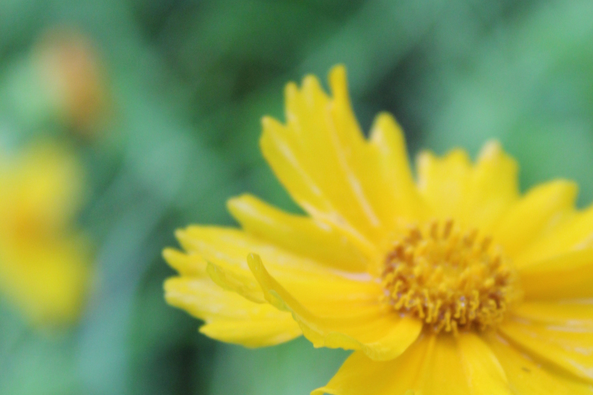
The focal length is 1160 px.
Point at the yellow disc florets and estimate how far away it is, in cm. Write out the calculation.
Position in the image: (448, 278)
Opposite edges: (385, 259), (515, 298)
Span in the image = √((515 − 385)² + (298 − 259)²) = 136 px
Real span ≈ 1.3 cm
Distance = focal length × real span / span in the image = 1160 × 1.3 / 136 = 11.1 cm
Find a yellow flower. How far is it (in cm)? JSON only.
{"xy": [448, 280], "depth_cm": 11.1}
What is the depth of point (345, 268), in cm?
11.5
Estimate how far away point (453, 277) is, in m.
0.112
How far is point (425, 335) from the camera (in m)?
0.109
